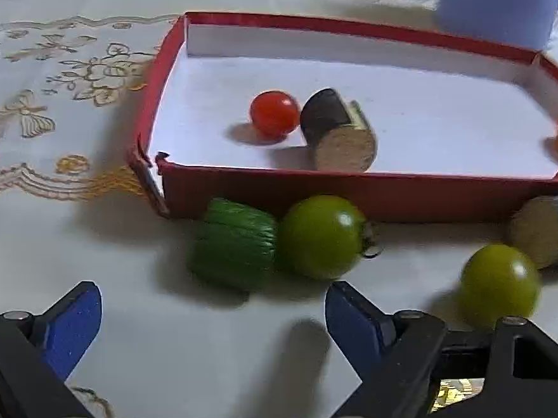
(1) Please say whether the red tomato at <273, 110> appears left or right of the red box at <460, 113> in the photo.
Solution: Left
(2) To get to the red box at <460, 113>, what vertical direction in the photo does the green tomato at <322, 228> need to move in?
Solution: Up
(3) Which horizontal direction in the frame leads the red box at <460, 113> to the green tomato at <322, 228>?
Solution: Left
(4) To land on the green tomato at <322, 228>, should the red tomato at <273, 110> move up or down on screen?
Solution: Down
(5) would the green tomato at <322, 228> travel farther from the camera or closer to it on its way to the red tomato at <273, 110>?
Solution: Farther
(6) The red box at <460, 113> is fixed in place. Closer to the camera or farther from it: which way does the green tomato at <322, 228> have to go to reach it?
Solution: Farther
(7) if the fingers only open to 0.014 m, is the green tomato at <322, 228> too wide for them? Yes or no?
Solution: Yes
